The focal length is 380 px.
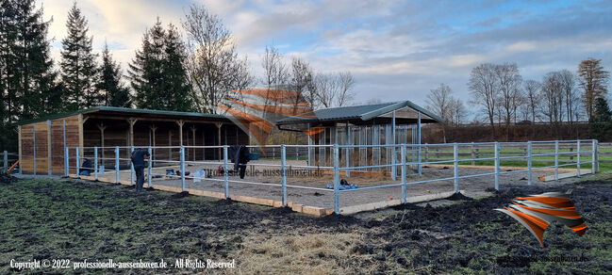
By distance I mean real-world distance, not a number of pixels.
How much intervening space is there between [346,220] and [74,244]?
11.9 ft

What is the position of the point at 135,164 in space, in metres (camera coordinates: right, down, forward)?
(-4.53, 0.71, 10.20)

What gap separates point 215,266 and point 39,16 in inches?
1178

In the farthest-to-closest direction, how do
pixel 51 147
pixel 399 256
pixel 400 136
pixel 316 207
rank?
pixel 51 147, pixel 400 136, pixel 316 207, pixel 399 256

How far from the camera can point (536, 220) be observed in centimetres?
375

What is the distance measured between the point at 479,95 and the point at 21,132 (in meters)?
44.0

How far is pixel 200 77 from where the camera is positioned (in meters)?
31.8

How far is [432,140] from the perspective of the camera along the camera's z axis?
146 feet

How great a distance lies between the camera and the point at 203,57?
31.5 metres

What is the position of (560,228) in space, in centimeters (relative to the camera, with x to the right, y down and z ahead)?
(342, 122, 518)

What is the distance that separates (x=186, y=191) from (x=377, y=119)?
22.0ft

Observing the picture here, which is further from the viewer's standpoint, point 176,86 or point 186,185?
point 176,86

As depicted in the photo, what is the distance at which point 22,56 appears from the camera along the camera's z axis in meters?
24.9

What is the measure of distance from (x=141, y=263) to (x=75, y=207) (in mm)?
4715

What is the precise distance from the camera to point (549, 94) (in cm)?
4419

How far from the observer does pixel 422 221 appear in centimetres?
578

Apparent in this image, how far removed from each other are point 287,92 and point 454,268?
3104 centimetres

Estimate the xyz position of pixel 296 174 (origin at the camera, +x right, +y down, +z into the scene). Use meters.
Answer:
(-0.35, 1.39, 14.34)

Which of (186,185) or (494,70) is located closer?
(186,185)

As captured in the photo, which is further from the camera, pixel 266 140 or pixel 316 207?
pixel 266 140

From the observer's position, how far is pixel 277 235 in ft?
16.6

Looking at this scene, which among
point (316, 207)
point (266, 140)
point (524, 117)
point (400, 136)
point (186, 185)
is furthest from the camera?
point (524, 117)

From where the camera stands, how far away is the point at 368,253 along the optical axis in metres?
4.19
